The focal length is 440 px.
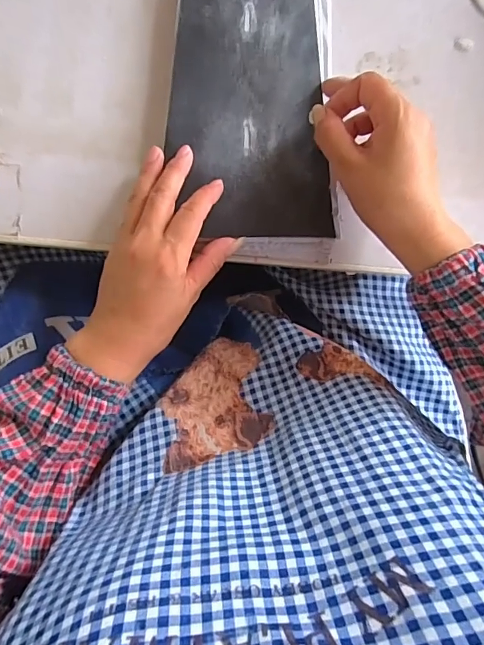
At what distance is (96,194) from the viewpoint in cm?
35.9

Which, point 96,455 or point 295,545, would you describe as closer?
point 295,545

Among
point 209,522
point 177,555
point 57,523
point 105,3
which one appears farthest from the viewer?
point 105,3

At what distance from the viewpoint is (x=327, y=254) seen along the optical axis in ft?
1.182

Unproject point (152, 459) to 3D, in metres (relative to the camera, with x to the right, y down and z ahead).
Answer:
(-0.066, 0.100, 0.333)

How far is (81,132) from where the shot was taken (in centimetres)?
35.7

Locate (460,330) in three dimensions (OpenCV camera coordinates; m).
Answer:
(0.147, 0.005, 0.295)

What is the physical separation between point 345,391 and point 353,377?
1.8cm

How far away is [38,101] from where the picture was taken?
13.94 inches

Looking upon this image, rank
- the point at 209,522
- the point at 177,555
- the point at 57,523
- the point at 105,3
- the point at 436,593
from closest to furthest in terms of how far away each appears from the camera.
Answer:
1. the point at 436,593
2. the point at 177,555
3. the point at 209,522
4. the point at 57,523
5. the point at 105,3

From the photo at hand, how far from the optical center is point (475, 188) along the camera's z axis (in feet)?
1.266

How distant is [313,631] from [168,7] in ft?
1.412

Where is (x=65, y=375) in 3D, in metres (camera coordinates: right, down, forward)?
(-0.120, 0.035, 0.304)

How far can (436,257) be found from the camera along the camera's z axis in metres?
0.287

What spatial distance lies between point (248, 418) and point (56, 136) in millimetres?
279

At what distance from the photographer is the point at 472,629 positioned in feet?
0.569

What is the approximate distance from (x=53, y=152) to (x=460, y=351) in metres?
0.350

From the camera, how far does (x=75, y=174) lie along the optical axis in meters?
0.358

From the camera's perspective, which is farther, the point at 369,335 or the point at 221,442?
the point at 369,335

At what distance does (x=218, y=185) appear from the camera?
333 millimetres

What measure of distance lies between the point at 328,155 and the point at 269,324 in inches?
6.25

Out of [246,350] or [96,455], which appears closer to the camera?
[96,455]

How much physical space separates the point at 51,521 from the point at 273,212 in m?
0.274
